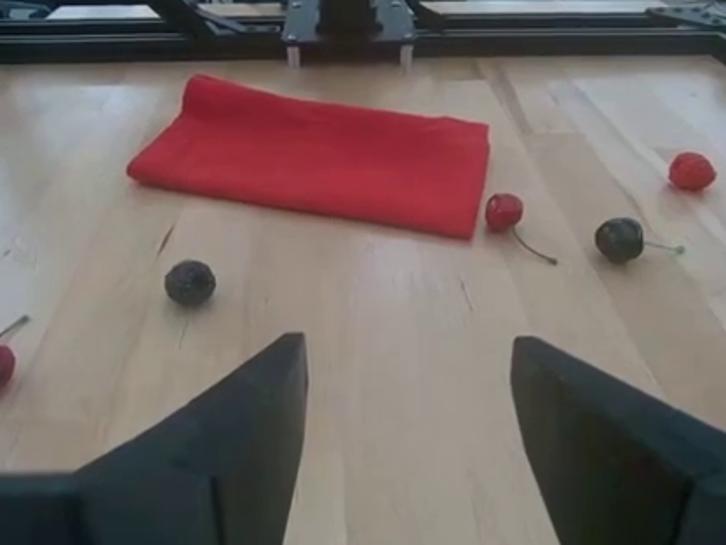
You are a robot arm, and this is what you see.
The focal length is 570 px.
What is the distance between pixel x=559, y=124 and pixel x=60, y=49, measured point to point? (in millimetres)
473
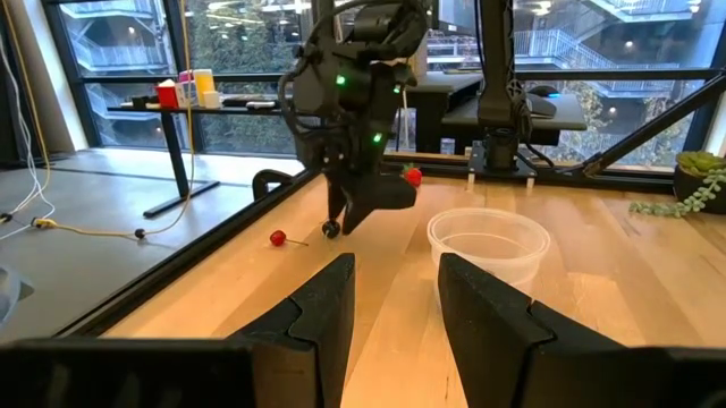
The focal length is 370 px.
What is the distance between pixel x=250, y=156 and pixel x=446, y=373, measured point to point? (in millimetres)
3363
